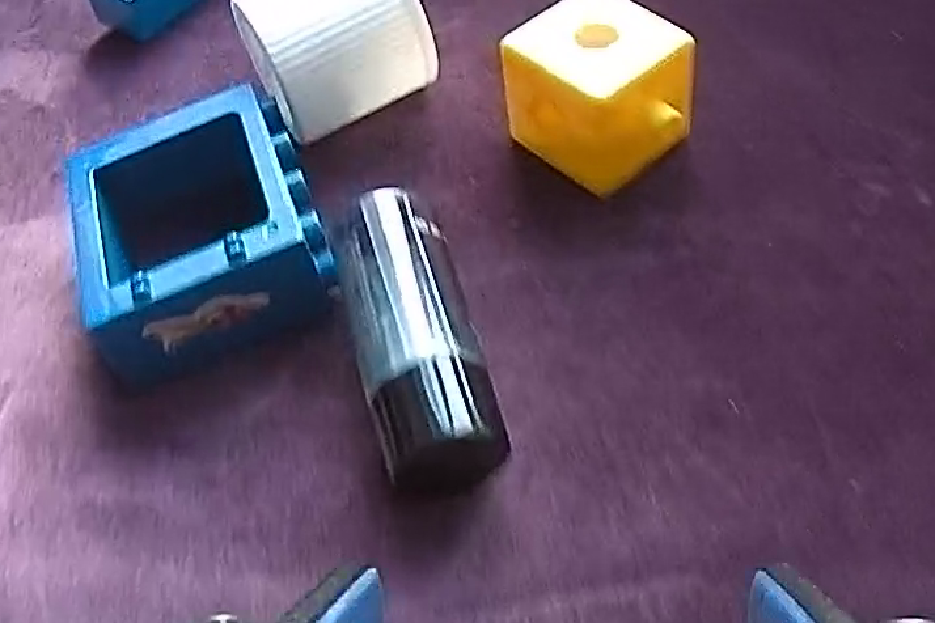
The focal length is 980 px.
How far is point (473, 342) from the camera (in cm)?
21.4
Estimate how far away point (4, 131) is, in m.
0.291
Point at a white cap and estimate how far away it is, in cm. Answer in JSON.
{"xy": [338, 37], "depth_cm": 24.3}
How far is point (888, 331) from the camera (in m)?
0.233
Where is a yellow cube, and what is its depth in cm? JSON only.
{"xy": [593, 79], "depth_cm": 23.2}
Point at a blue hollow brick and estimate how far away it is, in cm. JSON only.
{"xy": [207, 279], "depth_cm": 21.2}
